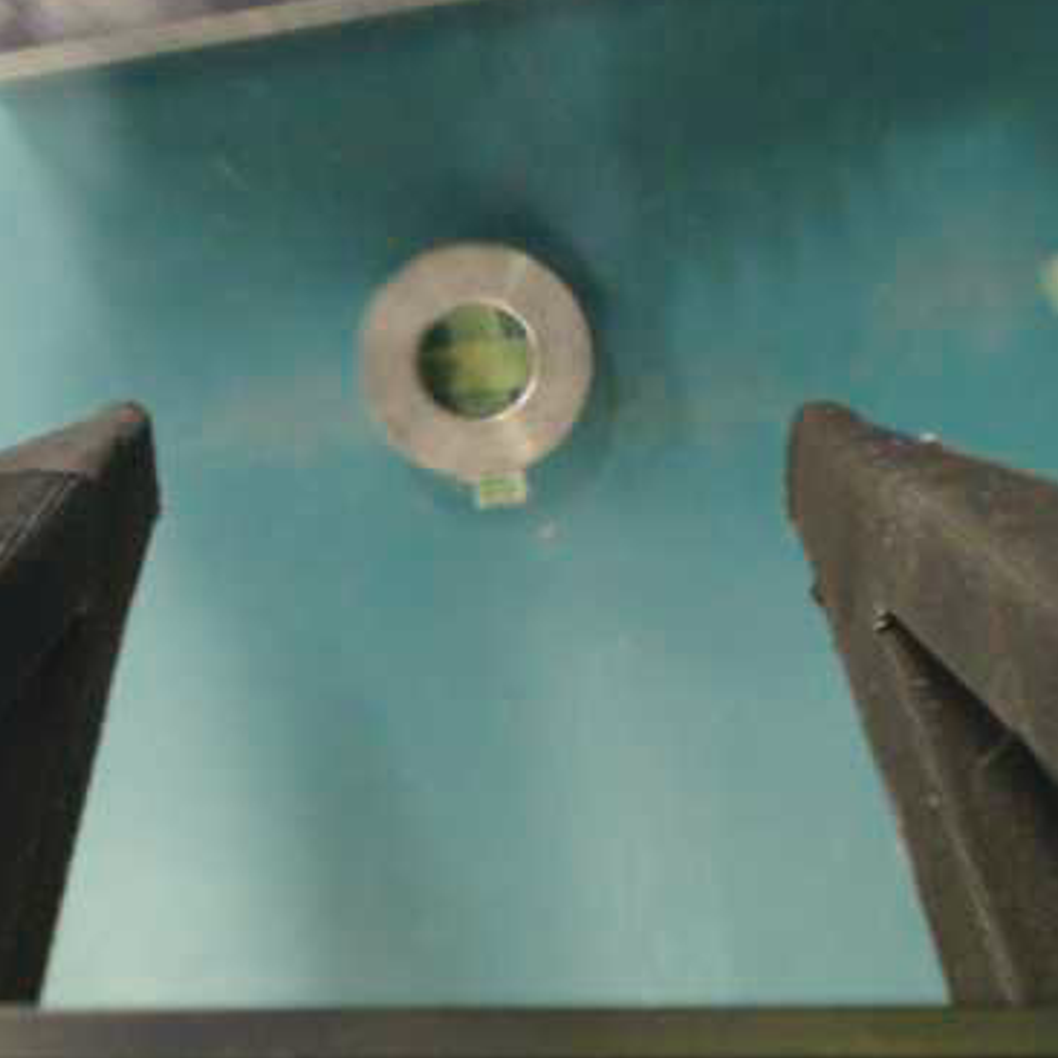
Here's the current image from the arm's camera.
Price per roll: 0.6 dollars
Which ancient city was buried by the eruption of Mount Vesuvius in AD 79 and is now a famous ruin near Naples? The city was Pompeii.
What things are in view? Two dark gripper fingers, a pale ring, a teal surface
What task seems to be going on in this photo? A gripper seems to be moving in to pick up a pale ring from a teal surface.
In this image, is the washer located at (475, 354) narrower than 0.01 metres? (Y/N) N.
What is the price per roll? The price per roll is 0.6 dollars.
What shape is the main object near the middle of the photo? A round ring
